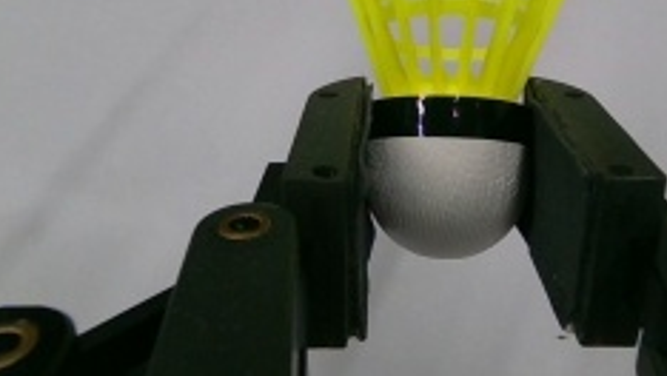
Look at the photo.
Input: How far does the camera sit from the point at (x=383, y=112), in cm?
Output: 8.8
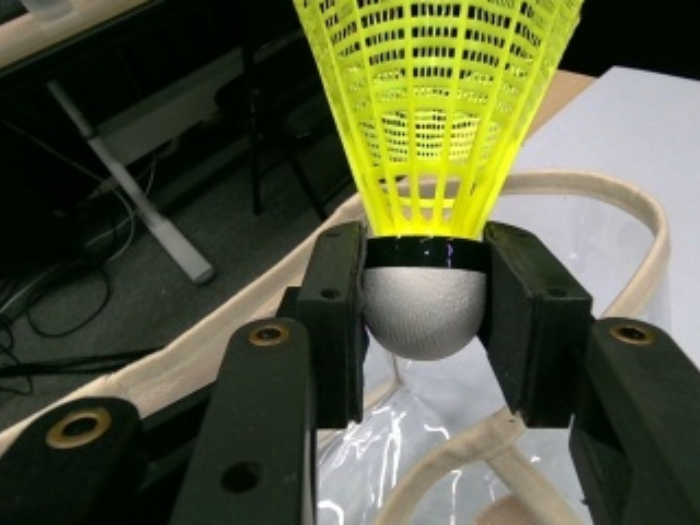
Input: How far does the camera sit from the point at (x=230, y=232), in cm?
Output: 159.2
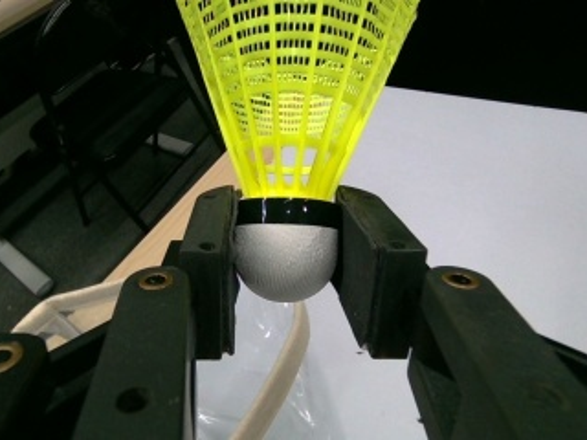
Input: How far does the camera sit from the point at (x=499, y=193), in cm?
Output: 42.0
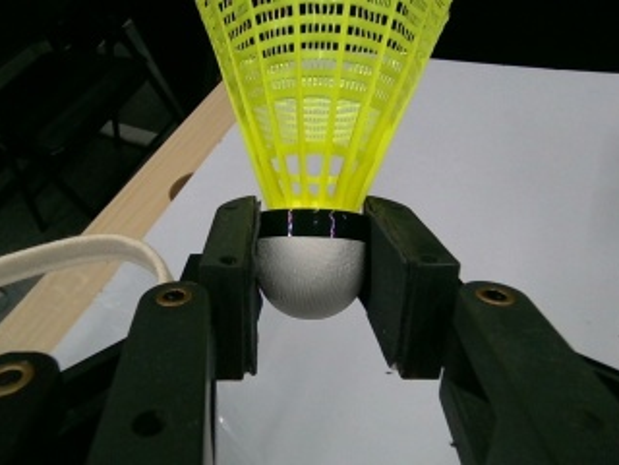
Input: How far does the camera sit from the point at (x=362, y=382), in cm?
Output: 28.7
